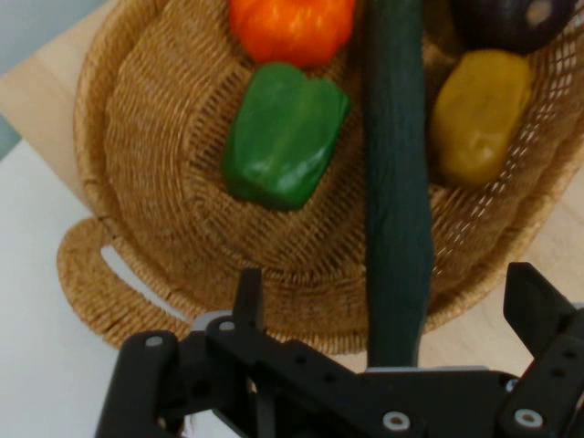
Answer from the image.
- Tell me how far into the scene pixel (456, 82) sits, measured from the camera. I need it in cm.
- 33.8 cm.
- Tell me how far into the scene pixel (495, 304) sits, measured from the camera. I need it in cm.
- 35.2 cm.
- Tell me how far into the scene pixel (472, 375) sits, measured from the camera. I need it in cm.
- 11.7 cm.
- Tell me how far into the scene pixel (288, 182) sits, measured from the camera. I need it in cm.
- 31.0 cm.
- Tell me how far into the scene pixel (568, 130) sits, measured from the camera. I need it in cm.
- 32.8 cm.
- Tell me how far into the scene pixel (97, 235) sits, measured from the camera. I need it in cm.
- 26.9 cm.
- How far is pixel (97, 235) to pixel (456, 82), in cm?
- 22.6 cm.
